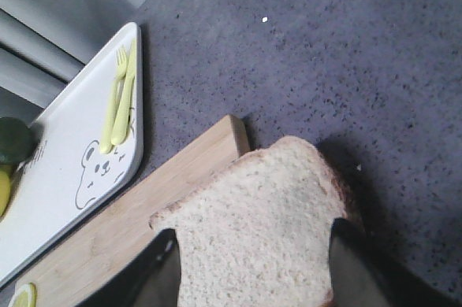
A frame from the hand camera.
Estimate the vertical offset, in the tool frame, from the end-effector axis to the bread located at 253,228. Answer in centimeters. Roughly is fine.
In gripper coordinates, the vertical correction needed to align with the bread located at 253,228 is 4 centimeters down.
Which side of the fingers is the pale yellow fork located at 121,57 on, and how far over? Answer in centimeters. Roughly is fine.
For the pale yellow fork located at 121,57: 17 centimeters to the left.
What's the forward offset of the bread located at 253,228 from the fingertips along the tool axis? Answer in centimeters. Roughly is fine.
8 centimeters.
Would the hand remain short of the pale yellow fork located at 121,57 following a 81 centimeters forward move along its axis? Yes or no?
No
